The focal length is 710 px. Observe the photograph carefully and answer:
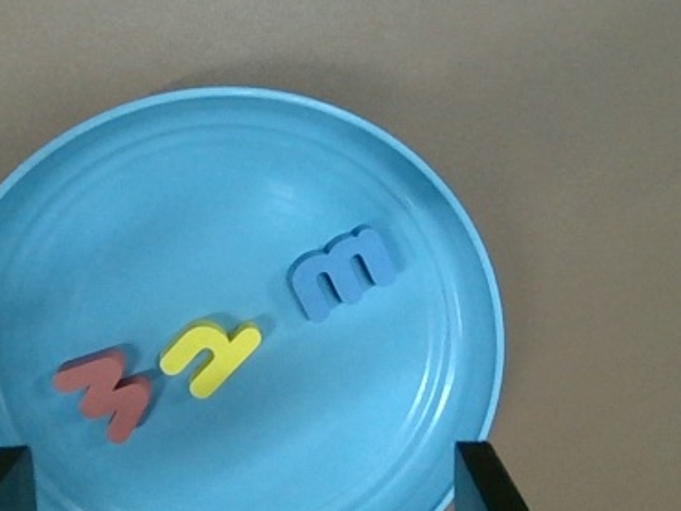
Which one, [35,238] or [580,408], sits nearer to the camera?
[35,238]

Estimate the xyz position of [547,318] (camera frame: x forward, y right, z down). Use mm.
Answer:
(291, 81, 24)

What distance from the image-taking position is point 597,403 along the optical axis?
30.6cm

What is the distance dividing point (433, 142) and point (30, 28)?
14.6 centimetres

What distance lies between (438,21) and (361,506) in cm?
18.6

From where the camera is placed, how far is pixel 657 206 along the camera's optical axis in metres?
0.29

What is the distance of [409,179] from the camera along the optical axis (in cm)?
24.5

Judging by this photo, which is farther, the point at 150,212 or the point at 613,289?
the point at 613,289

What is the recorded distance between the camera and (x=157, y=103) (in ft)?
0.70

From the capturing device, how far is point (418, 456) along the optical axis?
0.28 m

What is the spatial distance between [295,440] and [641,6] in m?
0.21

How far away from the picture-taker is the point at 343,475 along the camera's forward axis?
0.29 meters

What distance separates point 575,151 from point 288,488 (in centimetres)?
17.0

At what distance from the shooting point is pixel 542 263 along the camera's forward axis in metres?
0.28

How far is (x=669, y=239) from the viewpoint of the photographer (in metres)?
0.29

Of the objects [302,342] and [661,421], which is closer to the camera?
[302,342]

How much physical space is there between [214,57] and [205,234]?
6.2 centimetres

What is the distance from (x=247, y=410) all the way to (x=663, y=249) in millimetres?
176

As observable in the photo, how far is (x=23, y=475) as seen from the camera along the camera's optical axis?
0.14 m

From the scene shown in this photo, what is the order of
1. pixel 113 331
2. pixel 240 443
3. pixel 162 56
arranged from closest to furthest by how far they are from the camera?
pixel 162 56
pixel 113 331
pixel 240 443

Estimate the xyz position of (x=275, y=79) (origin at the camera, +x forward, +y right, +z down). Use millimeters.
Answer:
(245, -23, -62)

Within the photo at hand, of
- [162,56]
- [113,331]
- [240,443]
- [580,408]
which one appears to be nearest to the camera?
[162,56]

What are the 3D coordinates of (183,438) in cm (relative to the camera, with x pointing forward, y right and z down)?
(27.2, -6.0, 6.9)
